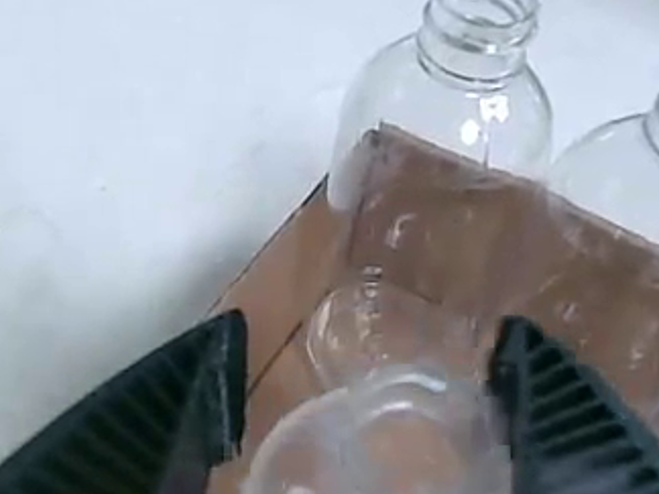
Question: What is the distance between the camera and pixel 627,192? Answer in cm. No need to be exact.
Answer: Approximately 17cm.

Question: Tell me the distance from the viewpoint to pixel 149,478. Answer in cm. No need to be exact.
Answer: Roughly 10cm.

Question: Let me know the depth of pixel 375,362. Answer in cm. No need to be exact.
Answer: I'd estimate 24cm.

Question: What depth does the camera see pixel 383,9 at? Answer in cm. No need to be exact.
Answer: About 36cm.

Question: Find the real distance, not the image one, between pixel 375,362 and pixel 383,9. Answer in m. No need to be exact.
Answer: Estimated: 0.17m.

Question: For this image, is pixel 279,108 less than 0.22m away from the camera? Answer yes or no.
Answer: No

